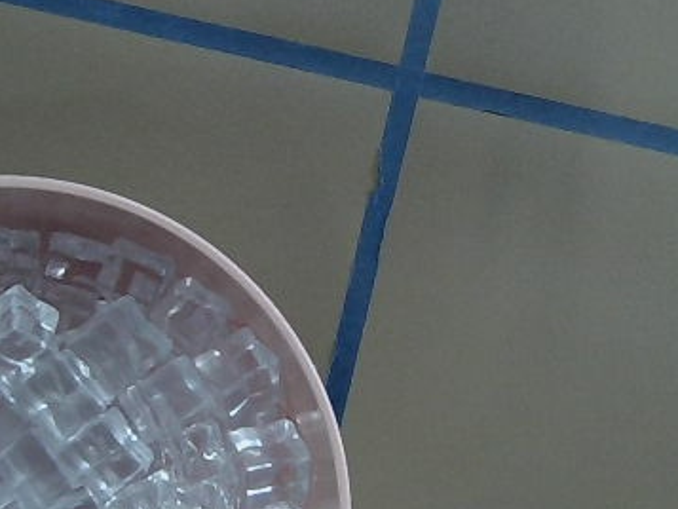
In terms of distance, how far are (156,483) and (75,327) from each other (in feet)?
0.20

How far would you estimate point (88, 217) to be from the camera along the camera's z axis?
0.27 meters

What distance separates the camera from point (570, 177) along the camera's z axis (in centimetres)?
35.6

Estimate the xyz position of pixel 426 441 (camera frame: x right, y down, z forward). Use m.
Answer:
(0.035, 0.075, 0.351)

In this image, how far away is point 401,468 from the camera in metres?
0.35

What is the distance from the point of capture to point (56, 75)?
340mm

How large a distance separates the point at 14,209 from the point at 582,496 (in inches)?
9.62

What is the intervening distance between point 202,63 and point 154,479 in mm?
160

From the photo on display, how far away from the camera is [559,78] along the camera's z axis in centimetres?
35.6

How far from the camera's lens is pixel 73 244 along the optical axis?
296mm

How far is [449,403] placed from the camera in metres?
0.35

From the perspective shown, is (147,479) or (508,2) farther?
(508,2)

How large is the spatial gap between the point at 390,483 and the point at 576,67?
0.18m

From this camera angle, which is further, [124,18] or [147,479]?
[124,18]

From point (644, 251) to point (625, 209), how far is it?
0.02 metres

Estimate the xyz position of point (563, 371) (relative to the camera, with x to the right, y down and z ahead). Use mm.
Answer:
(89, 47, 356)

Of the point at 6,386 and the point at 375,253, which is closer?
the point at 6,386

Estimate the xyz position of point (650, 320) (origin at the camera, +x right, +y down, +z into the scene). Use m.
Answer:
(0.123, 0.026, 0.359)

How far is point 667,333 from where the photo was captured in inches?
14.15

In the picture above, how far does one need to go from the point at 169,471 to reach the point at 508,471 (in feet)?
0.46

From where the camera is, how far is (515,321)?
35.4 centimetres
